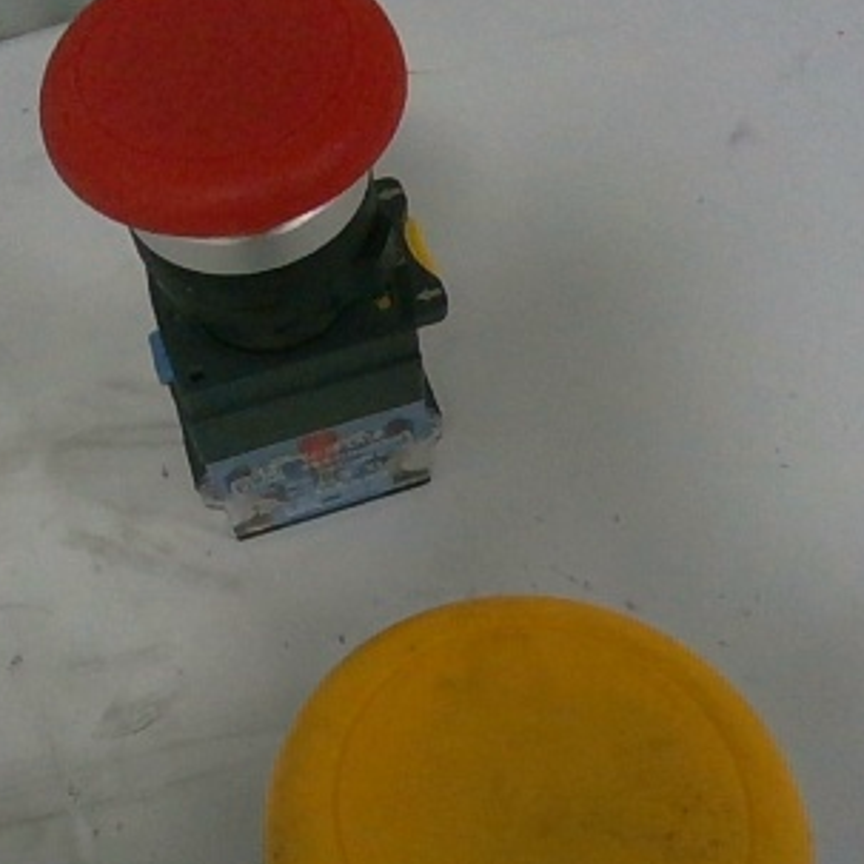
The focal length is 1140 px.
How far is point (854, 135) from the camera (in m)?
0.201
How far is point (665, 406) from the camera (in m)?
0.181
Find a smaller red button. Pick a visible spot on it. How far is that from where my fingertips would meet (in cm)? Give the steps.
Where the fingertips would meet: at (456, 810), depth: about 10.0 cm
Smaller red button: at (229, 86), depth: about 11.6 cm
Ahead = object depth - fingertip depth = 11.6 - 10.0 = 1.6 cm
Right of the fingertips: about -2.2 cm
Down from the fingertips: about -7.0 cm
Straight-line distance = sqrt(ahead^2 + right^2 + down^2) = sqrt(1.6^2 + (-2.2)^2 + (-7.0)^2) = 7.5 cm
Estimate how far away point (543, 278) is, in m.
0.194
